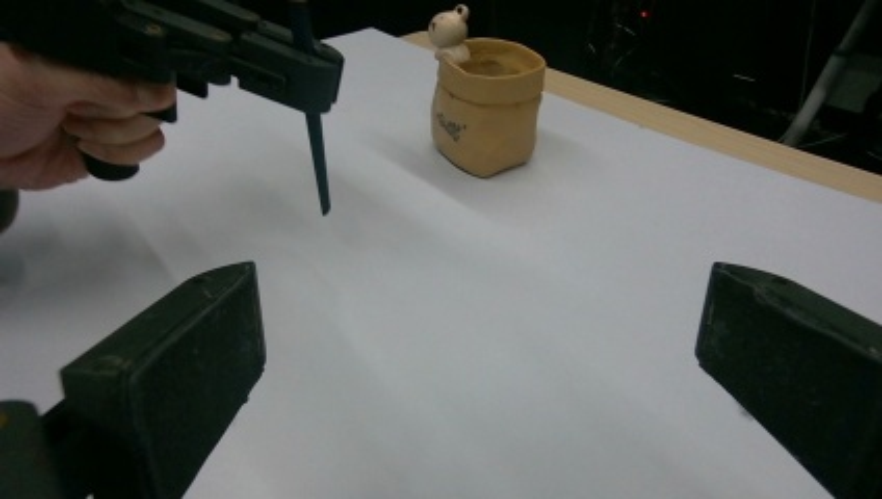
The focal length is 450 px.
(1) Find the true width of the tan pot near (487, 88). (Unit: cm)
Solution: Roughly 7.6 cm.
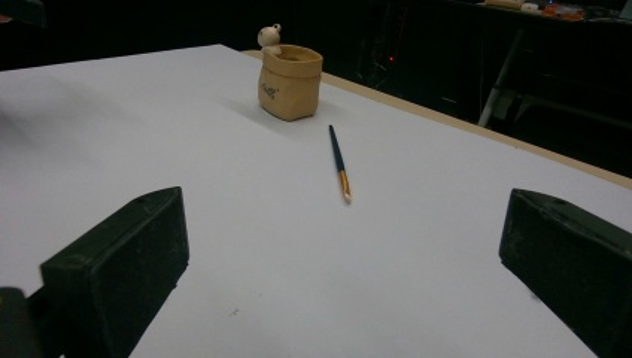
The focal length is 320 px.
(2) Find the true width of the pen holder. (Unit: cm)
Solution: Roughly 7.4 cm.
